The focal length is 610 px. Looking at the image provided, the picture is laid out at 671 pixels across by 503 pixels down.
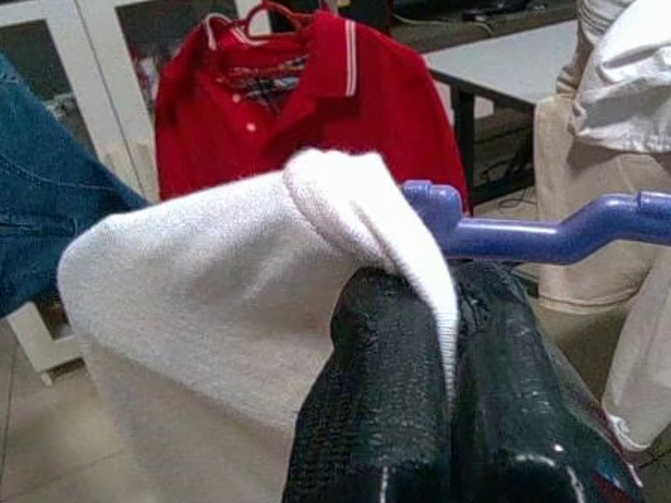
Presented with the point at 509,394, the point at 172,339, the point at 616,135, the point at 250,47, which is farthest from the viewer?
the point at 250,47

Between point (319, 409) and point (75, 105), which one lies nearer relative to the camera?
point (319, 409)

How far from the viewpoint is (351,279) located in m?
0.08

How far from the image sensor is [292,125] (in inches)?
27.36

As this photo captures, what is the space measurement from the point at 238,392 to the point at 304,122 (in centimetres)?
59.4

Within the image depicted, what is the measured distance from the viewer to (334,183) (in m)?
0.08

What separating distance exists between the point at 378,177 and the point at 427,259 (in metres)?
0.01

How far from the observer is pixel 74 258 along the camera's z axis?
0.13 meters

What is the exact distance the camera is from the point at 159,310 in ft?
0.41

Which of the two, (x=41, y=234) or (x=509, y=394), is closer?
(x=509, y=394)

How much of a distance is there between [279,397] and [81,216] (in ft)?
1.73

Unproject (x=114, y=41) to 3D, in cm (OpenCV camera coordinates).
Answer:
(-41.5, -39.7, 115.8)

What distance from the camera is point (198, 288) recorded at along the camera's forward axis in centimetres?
11.4

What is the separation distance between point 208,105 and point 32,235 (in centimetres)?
26.1

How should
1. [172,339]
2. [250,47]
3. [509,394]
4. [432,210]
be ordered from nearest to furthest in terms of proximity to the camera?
[509,394] → [432,210] → [172,339] → [250,47]

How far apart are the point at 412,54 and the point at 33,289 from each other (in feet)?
1.44

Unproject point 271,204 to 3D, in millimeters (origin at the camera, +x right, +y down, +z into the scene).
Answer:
(-9, -7, 91)

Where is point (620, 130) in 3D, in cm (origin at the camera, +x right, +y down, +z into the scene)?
(25.6, -10.8, 52.0)

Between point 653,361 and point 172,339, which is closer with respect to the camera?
point 172,339

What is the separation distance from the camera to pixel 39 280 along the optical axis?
1.983 ft

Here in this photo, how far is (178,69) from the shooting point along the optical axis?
2.404 feet

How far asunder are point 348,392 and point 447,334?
1.5 centimetres

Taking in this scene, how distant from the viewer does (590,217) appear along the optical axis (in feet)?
0.32
